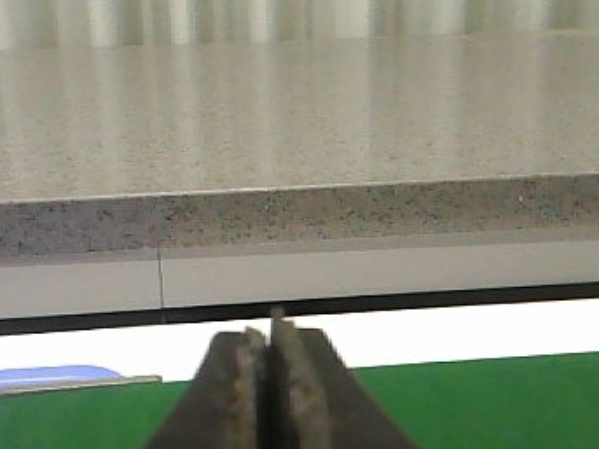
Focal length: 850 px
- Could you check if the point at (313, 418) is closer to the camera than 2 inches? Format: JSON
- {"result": false}
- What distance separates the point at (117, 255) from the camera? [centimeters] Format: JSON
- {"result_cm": 57.2}
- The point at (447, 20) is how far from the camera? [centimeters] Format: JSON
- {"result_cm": 106.6}
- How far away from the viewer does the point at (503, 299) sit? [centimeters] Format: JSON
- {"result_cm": 61.2}
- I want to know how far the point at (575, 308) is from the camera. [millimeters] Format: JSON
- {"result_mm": 594}
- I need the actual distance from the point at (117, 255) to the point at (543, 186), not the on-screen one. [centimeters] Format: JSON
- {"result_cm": 28.9}
